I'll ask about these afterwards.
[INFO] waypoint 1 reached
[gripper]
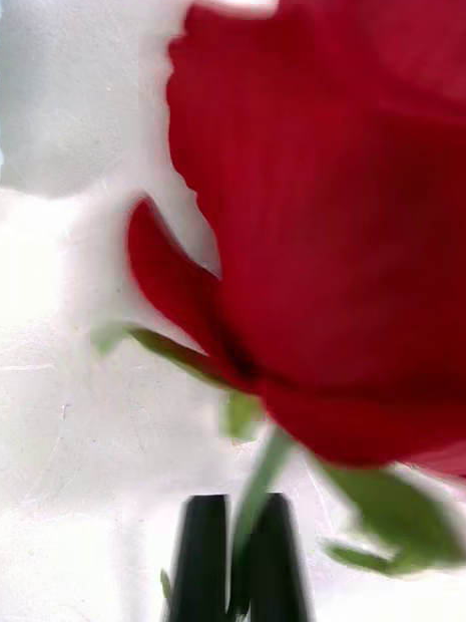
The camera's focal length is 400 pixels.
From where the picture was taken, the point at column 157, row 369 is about 10.5 cm away.
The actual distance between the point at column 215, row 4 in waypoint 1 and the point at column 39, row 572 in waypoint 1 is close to 16.7 cm.
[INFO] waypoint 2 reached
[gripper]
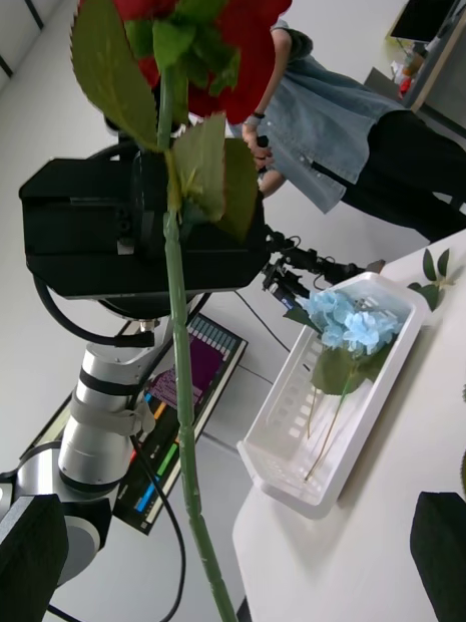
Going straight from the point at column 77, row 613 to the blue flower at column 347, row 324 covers 250.1 cm.
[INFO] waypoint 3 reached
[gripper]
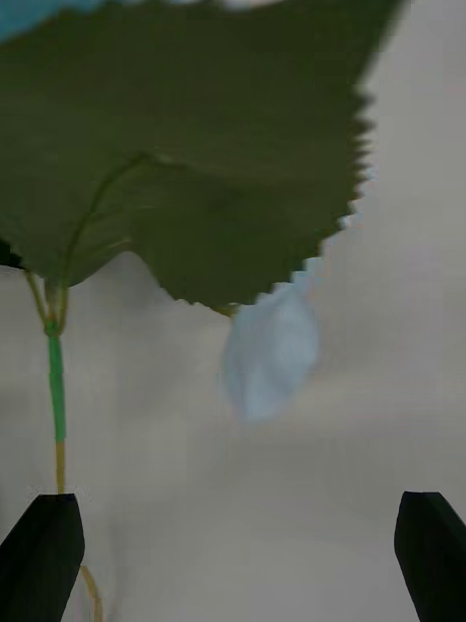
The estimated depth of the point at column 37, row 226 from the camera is 10.2 cm.
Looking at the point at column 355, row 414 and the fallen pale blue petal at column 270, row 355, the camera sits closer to the fallen pale blue petal at column 270, row 355.
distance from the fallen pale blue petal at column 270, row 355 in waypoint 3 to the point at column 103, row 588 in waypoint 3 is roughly 19.0 cm
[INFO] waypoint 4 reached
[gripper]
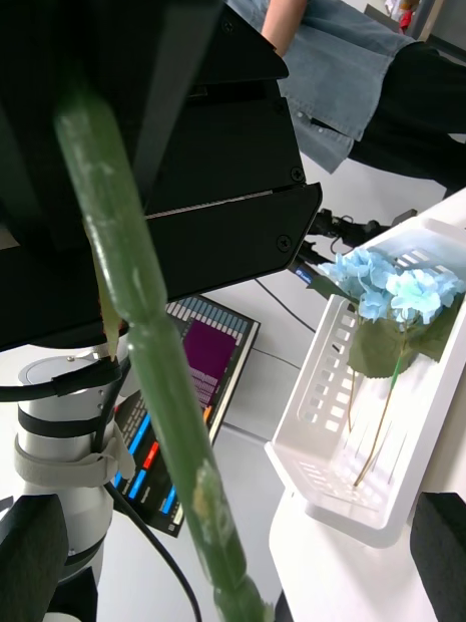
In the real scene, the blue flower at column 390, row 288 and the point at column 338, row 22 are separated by 95.6 cm, point to point.
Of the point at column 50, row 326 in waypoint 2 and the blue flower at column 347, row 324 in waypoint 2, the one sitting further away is the point at column 50, row 326 in waypoint 2.
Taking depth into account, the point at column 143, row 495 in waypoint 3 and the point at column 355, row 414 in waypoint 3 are 10.9 cm apart.
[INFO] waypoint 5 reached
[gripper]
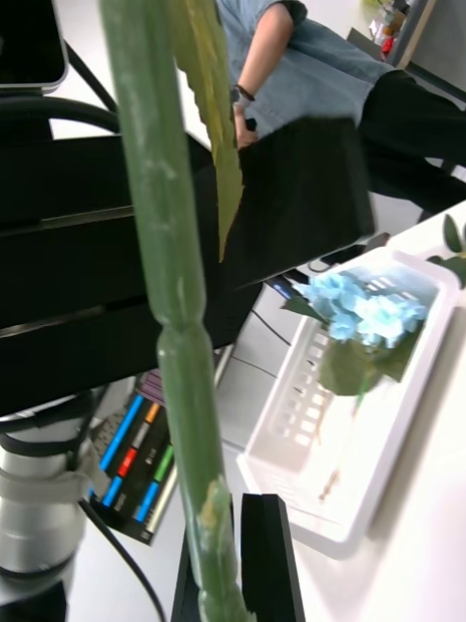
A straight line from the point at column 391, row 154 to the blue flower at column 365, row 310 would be 101.6 cm long.
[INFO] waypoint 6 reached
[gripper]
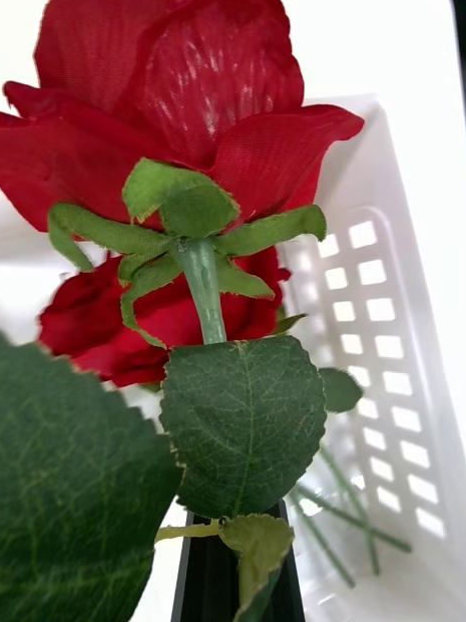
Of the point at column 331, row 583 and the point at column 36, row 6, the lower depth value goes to the point at column 36, row 6.
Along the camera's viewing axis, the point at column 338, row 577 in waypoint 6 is 30.5 cm out.
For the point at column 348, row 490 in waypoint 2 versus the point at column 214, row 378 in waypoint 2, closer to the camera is the point at column 348, row 490 in waypoint 2.
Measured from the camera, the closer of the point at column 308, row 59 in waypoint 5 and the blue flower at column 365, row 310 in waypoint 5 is the blue flower at column 365, row 310 in waypoint 5.
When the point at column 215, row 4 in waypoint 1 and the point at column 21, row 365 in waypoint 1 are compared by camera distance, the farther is the point at column 21, row 365 in waypoint 1.
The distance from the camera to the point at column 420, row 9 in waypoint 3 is 14.8 cm.
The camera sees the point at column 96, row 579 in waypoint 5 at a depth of 209.8 cm.
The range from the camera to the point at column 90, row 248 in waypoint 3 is 11.5 cm.
